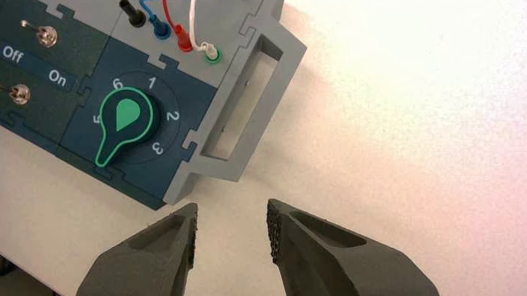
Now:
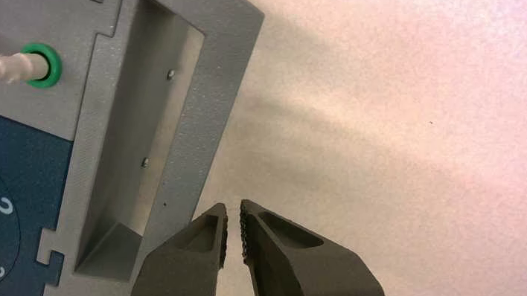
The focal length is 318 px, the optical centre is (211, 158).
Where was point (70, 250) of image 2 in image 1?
[201, 142]
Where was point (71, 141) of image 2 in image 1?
[217, 88]
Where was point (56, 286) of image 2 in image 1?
[187, 162]
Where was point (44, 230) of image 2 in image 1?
[191, 130]
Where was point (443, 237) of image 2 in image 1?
[393, 204]
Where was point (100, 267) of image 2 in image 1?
[210, 156]
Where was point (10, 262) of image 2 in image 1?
[167, 146]
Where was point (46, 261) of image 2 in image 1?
[187, 147]
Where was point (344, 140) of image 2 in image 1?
[336, 136]
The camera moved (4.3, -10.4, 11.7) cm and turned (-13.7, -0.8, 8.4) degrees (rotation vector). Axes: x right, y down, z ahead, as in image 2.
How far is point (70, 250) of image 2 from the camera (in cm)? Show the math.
Same point in image 1: (201, 142)
Lens distortion: small
Without the rotation = (201, 142) rotated by (13.7, 0.8, -8.4) degrees = (197, 65)
Shift in y = 65 − 250 = -185 px
Pixels from centre = 65 − 158 = -93 px
Depth = (focal length × move down − pixels from centre × move ahead) / shift = (318 × (-10.4) − (-93) × 11.7) / (-185) = (-3307.2 − (-1088.1)) / (-185) = -2219.1 / (-185) = 12.0 cm
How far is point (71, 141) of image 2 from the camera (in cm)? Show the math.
Same point in image 1: (217, 88)
Lens distortion: small
Without the rotation = (217, 88) rotated by (13.7, 0.8, -8.4) degrees = (205, 2)
Shift in y = 2 − 141 = -139 px
Pixels from centre = 2 − 158 = -156 px
Depth = (focal length × move down − pixels from centre × move ahead) / shift = (318 × (-10.4) − (-156) × 11.7) / (-139) = (-3307.2 − (-1825.2)) / (-139) = -1482 / (-139) = 10.7 cm
